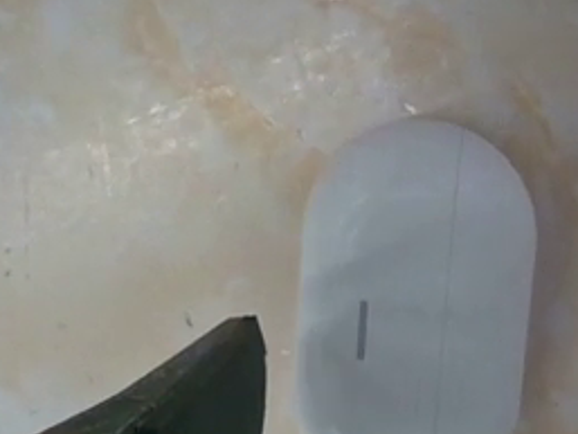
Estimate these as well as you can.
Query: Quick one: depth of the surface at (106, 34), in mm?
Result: It's roughly 185mm from the lens.
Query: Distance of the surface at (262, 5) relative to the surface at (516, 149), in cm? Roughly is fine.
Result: Best guess: 5cm.
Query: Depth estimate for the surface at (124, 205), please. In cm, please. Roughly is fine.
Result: The depth is 19cm.
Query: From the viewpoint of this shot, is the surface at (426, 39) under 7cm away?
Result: No.
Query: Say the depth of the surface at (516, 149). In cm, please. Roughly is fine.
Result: Its depth is about 17cm.
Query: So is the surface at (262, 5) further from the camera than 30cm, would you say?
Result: No.
